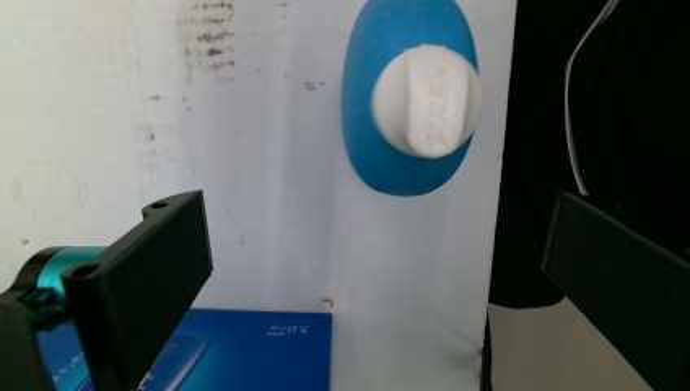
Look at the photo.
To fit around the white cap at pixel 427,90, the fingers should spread 3 cm.
